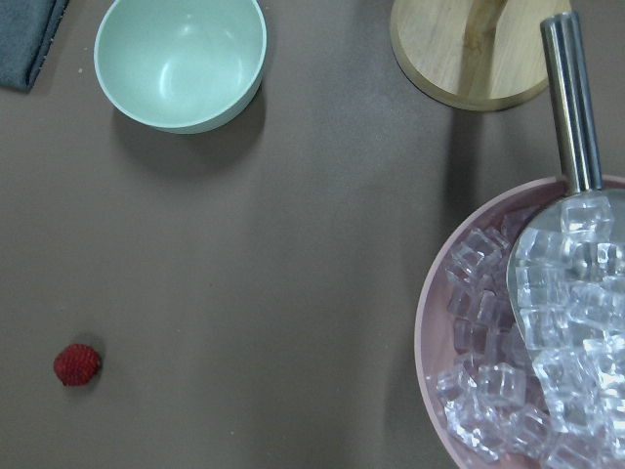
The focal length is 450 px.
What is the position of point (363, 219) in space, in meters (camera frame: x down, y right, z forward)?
(-0.011, 0.041, 0.366)

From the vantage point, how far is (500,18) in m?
0.376

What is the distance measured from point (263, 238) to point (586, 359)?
23.6 cm

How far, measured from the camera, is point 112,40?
0.359 m

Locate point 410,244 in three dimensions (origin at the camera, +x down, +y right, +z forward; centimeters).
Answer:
(0.9, 7.7, 35.9)

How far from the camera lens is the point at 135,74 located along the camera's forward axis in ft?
1.226

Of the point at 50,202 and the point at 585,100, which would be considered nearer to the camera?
the point at 585,100

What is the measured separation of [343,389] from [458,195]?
0.177 meters

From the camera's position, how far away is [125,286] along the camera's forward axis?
372 millimetres

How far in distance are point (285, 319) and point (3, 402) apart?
239 millimetres

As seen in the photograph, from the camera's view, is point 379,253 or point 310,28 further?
point 310,28

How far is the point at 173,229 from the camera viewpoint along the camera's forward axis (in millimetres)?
377

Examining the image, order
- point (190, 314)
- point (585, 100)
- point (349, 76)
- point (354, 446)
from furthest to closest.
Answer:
point (349, 76), point (190, 314), point (354, 446), point (585, 100)

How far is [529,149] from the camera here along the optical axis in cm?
36.6

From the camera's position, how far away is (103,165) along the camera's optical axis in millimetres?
392

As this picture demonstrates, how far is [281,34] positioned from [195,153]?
131 mm

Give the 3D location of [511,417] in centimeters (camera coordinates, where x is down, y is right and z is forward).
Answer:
(11.5, 12.3, 28.1)

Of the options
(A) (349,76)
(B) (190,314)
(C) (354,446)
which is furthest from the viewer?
(A) (349,76)

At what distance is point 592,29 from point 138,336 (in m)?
0.455

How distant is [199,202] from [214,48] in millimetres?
137

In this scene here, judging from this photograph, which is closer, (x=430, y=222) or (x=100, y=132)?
(x=430, y=222)

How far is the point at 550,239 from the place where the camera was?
0.862 ft

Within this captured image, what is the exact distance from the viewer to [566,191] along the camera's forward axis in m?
0.249
